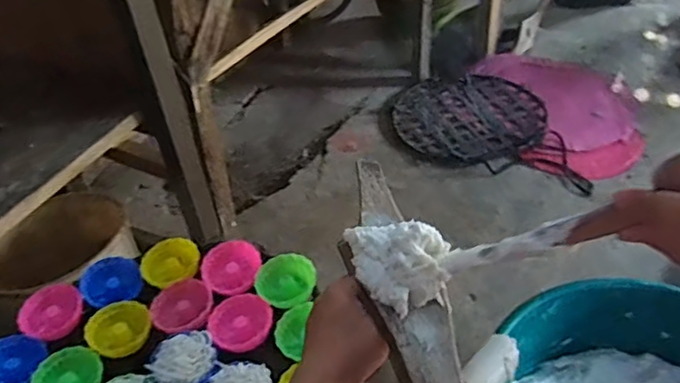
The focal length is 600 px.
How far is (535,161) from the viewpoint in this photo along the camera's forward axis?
53.03 inches

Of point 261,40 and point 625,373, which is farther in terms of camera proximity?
point 261,40

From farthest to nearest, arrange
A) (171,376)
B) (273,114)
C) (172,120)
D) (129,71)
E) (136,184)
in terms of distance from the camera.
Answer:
(273,114)
(136,184)
(129,71)
(172,120)
(171,376)

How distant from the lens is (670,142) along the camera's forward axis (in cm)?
138.9

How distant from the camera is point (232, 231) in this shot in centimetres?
105.5

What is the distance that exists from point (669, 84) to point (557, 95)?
32.5 centimetres

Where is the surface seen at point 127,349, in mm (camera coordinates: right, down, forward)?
(-207, 154, 585)

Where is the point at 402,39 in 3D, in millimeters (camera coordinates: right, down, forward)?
(205, -500, 1975)

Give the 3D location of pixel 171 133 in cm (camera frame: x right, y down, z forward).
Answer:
(-22.5, -7.8, 80.0)

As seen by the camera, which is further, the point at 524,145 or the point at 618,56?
the point at 618,56

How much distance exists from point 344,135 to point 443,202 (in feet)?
1.183

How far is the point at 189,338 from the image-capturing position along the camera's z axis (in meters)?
0.563

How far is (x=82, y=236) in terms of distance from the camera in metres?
1.043

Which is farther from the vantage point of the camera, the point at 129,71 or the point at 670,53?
the point at 670,53

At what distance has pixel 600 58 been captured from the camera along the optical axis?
5.651 feet

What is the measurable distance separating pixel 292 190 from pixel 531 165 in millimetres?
540

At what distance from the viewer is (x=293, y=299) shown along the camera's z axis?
621mm

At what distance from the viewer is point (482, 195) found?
1.277 m

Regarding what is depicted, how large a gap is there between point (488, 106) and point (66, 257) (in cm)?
103.0

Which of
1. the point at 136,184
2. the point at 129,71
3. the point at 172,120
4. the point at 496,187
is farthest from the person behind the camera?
the point at 136,184

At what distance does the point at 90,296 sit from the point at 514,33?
1.436 m

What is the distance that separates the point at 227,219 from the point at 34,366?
1.614ft

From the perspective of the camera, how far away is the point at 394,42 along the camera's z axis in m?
1.992
